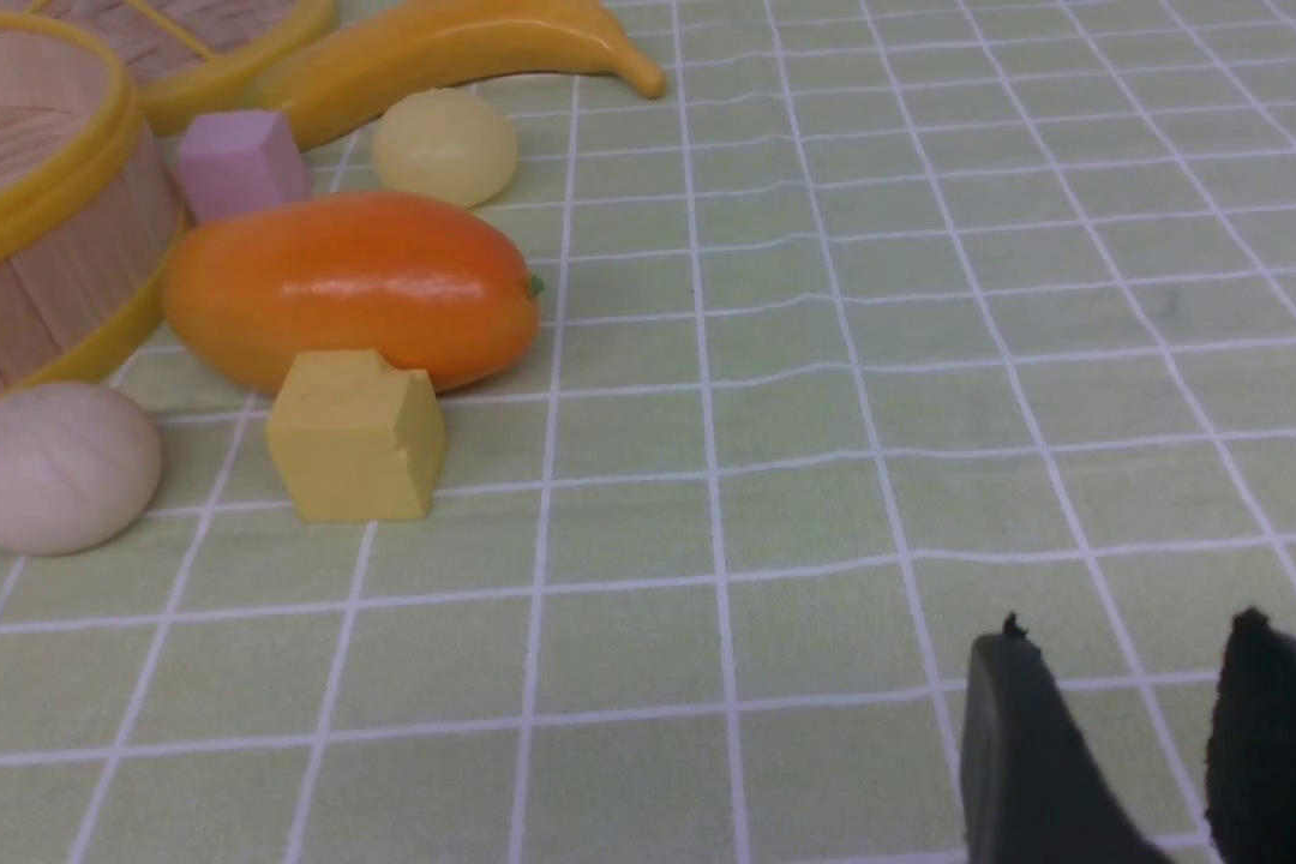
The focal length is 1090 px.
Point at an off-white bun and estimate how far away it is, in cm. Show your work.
Position in the image: (59, 448)
Edge pixels: (56, 383), (56, 555)
Size in pixels = 555 - 383 = 172 px
Real size: about 4.8 cm
Distance from the camera = focal length * real size / size in pixels = 1090 * 4.8 / 172 = 30.4 cm
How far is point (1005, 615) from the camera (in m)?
0.279
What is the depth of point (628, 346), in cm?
37.4
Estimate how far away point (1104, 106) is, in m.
0.469
